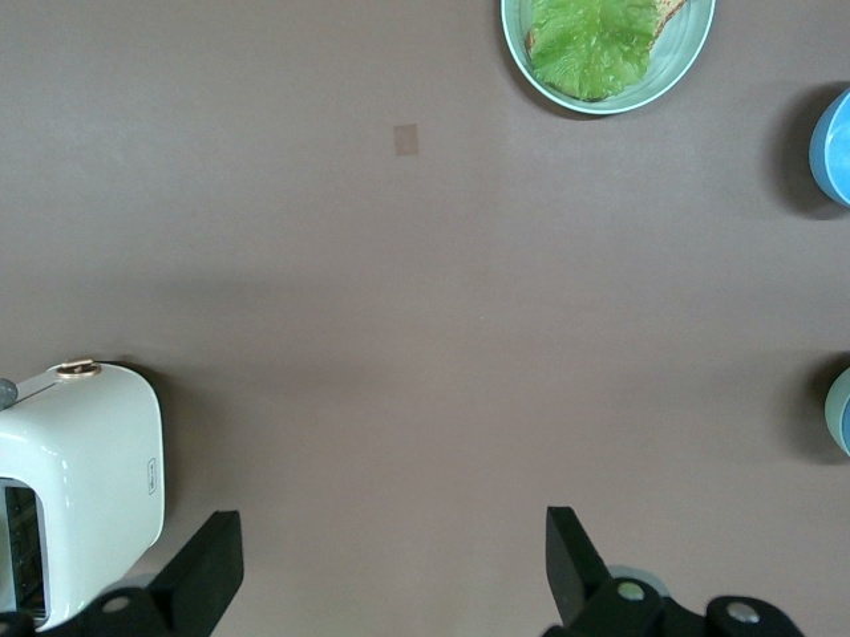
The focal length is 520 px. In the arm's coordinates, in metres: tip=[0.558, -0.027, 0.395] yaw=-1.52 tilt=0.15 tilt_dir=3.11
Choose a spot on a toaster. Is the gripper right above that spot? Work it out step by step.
Toaster: pixel (81, 425)
Going straight down, the gripper lands at: (424, 294)
Error right in the picture ≈ -0.310 m
Error up in the picture ≈ -0.092 m
Picture right, in the arm's axes = (cos(yaw), sin(yaw)) = (cos(-1.52), sin(-1.52)) = (0.051, -0.999)
Picture up, in the arm's axes = (-sin(yaw), cos(yaw)) = (0.999, 0.051)
Move = error right × picture right + error up × picture up = -0.310 × (0.051, -0.999) + (-0.092) × (0.999, 0.051) = (-0.108, 0.305) m
Target = tip + move = (0.558, -0.027) + (-0.108, 0.305) = (0.450, 0.278) m
Distance to move = √((-0.108)² + 0.305²) = 0.324 m
Lined up (within 0.02 m)? 0.324 ≥ 0.02, so no
